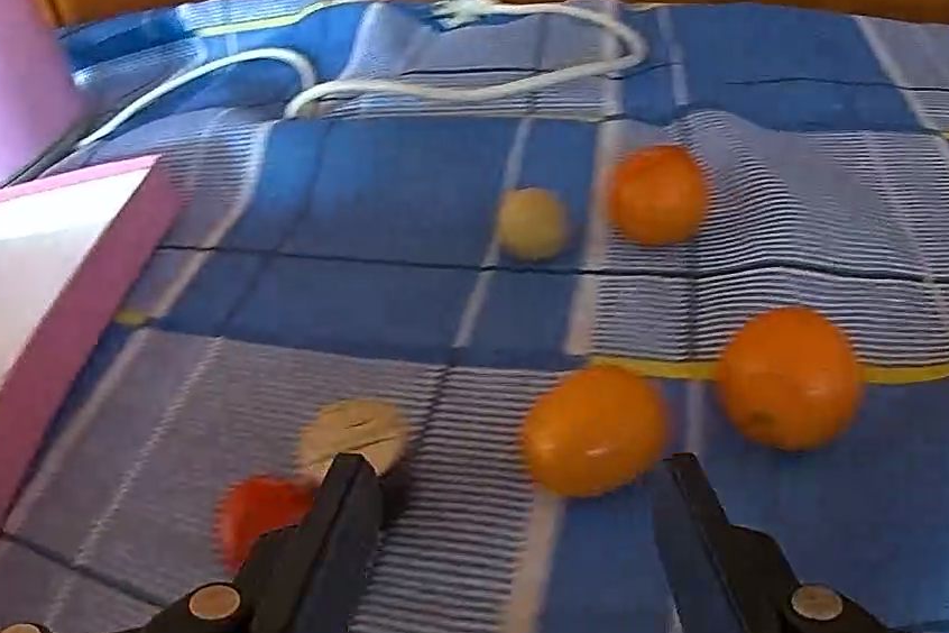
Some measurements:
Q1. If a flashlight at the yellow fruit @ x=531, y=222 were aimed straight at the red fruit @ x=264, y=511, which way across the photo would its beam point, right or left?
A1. Left.

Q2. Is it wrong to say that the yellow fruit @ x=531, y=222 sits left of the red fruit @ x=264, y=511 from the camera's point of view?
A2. Yes.

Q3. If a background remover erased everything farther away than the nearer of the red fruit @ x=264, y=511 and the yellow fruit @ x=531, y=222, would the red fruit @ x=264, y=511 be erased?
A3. No.

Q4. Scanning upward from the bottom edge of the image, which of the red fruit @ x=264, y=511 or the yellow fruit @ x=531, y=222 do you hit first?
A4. The red fruit.

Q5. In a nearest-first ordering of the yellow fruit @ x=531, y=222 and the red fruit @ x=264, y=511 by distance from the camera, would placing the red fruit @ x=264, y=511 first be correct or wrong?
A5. Correct.

